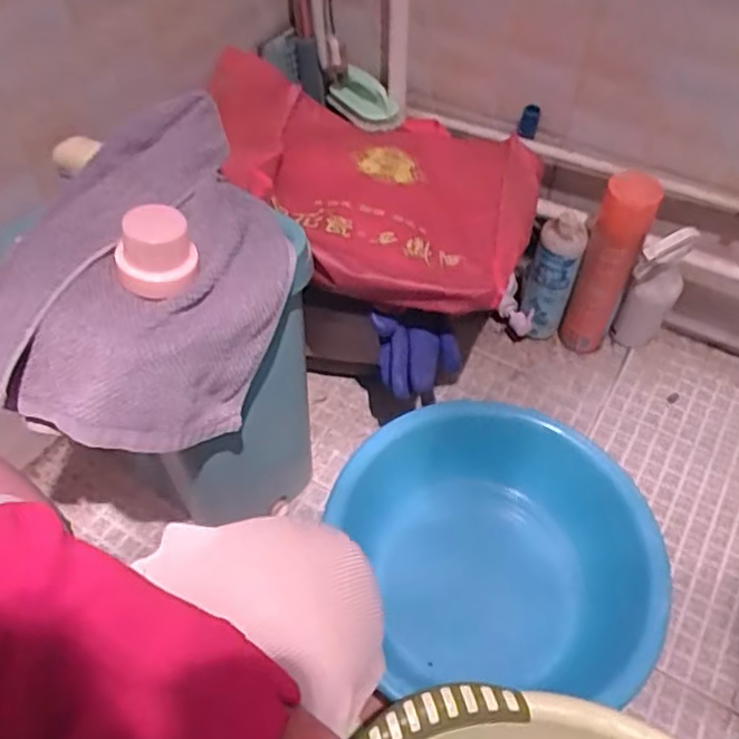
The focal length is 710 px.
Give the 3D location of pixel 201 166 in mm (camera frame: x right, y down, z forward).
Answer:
(-137, -165, 576)

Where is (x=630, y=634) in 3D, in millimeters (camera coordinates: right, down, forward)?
(254, 259, 690)

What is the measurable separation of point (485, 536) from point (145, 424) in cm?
42.1

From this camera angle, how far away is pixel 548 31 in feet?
3.07

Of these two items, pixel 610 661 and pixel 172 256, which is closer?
pixel 172 256

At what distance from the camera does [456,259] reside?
30.27 inches

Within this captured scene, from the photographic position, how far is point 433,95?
102.5cm

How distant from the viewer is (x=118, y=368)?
1.680 feet

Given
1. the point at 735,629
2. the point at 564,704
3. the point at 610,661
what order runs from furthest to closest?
the point at 735,629 > the point at 610,661 > the point at 564,704

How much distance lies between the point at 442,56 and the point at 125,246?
60.6cm

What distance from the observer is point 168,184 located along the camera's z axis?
579 millimetres

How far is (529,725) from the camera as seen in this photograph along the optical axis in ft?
1.86

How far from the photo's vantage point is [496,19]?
90.0cm

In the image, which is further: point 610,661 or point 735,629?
point 735,629

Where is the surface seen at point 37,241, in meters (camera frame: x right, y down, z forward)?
(-0.268, -0.103, 0.571)

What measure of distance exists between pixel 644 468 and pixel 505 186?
39.6 cm

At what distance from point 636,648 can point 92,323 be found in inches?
22.47

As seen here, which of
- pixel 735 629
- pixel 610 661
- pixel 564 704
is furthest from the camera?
pixel 735 629

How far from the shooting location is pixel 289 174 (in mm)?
839

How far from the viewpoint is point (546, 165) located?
944 mm

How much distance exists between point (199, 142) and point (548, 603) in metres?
0.57

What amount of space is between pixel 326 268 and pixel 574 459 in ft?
1.09

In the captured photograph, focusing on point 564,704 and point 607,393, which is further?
point 607,393
